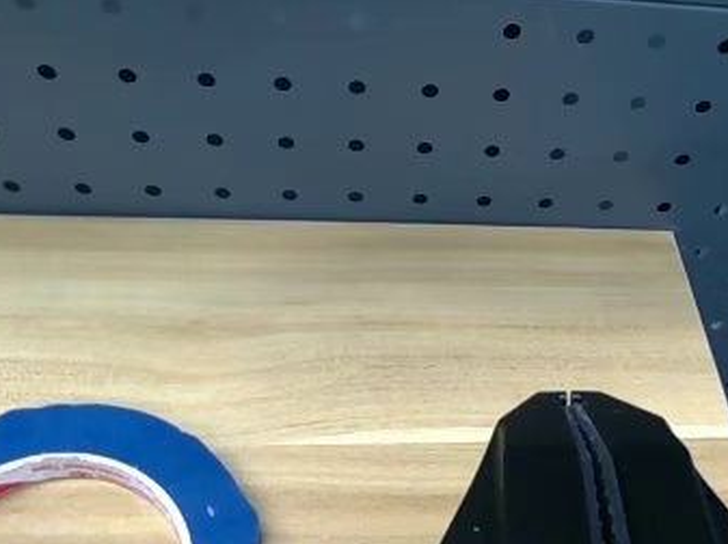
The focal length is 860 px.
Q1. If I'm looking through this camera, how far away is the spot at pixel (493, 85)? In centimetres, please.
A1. 28.4 cm

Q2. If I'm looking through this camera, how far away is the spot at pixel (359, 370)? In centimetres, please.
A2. 28.3 cm

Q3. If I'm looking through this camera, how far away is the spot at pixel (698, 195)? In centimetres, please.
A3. 32.5 cm

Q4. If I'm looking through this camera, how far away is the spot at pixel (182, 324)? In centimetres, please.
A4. 29.5 cm

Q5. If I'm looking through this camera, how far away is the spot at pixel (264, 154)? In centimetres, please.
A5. 30.5 cm

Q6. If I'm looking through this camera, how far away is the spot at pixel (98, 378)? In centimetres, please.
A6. 27.8 cm

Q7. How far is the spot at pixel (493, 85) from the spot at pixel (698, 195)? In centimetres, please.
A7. 10.2 cm

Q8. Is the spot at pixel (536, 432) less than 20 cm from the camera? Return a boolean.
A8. true

